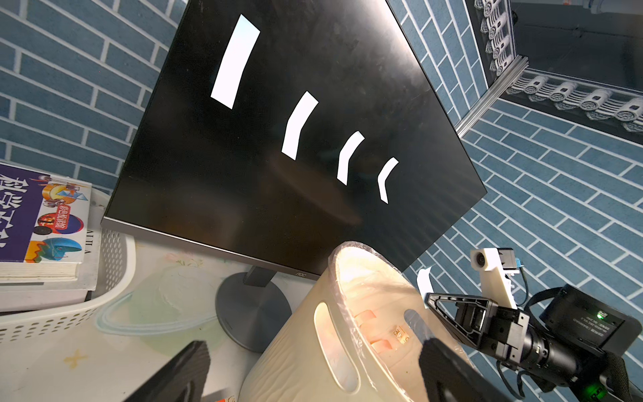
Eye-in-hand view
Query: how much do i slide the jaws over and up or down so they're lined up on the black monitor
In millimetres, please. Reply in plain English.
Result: 21 millimetres to the left and 27 millimetres up, then it's aligned.
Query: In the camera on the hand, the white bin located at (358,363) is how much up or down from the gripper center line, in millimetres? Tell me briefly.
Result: 130 millimetres down.
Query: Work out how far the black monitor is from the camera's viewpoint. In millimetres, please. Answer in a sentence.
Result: It's about 295 millimetres away.
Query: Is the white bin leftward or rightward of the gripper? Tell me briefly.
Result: Looks like right.
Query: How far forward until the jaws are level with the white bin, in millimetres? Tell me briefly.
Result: The white bin: 72 millimetres.
